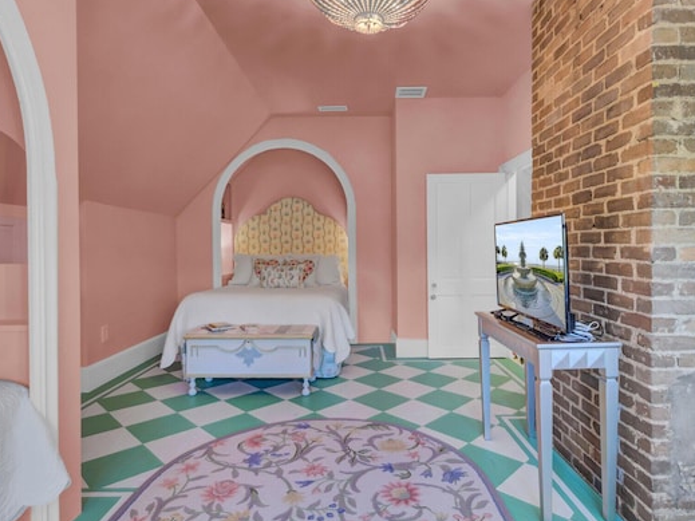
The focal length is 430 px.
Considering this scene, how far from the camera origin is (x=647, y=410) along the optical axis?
172 centimetres

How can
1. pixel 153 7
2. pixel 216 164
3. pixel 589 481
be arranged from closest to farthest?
pixel 589 481 → pixel 153 7 → pixel 216 164

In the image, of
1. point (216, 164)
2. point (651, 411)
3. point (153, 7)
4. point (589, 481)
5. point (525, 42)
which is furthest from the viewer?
point (216, 164)

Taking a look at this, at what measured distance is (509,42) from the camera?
11.0 ft

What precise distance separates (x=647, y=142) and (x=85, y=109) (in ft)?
10.6

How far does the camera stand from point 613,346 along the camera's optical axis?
1.82 metres

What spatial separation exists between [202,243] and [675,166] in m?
4.82

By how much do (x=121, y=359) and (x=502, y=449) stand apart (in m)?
3.49

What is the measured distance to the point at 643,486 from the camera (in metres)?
1.75

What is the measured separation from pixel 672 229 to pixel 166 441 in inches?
118

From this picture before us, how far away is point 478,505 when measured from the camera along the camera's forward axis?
6.63ft

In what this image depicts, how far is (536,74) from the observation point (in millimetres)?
2744

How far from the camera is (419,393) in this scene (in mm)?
3537

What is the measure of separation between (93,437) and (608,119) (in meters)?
3.51

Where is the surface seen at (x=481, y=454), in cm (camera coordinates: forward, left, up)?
(249, -79, -114)

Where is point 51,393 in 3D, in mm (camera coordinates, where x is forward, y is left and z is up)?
(1767, 1178, -529)

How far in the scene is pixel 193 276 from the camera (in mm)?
5363

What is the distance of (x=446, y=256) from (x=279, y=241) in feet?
9.13

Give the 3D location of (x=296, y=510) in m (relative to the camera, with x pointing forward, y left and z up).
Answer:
(2.04, 0.24, -1.18)

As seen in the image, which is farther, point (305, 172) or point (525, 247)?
point (305, 172)

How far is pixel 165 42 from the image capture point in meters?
2.97

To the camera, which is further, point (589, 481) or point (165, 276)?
point (165, 276)
